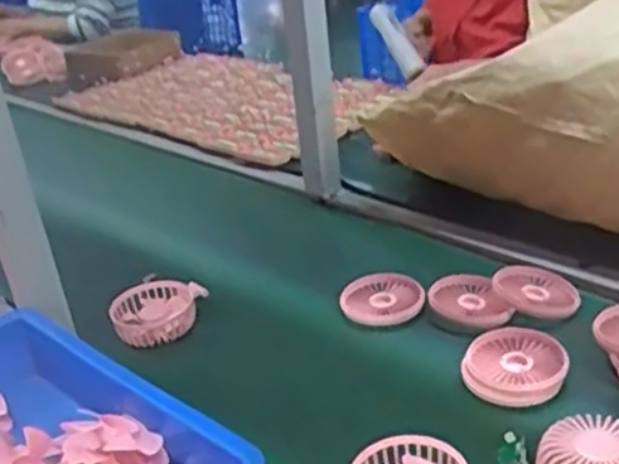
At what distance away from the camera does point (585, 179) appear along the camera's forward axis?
92.7 centimetres

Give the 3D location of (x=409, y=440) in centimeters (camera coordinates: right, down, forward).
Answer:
(8.1, 17.0, 66.8)

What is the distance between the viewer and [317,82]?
1.073m

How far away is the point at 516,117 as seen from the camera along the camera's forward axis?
93.4 centimetres

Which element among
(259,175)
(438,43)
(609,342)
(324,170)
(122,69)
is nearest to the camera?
(609,342)

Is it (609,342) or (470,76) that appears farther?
(470,76)

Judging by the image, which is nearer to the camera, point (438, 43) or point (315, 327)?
point (315, 327)

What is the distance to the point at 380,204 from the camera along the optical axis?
115.4 cm

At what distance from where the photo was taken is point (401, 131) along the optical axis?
1051 millimetres

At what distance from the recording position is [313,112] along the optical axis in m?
1.087

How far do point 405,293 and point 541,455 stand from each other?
0.951 feet

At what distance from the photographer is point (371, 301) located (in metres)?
0.905

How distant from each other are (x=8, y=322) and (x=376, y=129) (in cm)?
50.6

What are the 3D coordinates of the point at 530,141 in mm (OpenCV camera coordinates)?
(250, -102, 930)

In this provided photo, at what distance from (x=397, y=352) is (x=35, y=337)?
1.191 feet

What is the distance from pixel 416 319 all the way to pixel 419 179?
16.24 inches

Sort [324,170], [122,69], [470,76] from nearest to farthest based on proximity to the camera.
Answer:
[470,76]
[324,170]
[122,69]

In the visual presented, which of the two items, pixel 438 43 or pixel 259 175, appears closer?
pixel 259 175

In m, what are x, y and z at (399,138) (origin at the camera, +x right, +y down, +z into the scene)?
(0.116, -0.122, 1.067)

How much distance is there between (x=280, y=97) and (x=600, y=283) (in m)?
0.903

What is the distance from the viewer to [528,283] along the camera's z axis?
89.2cm

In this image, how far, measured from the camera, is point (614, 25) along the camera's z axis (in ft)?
2.982

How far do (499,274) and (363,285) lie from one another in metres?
0.152
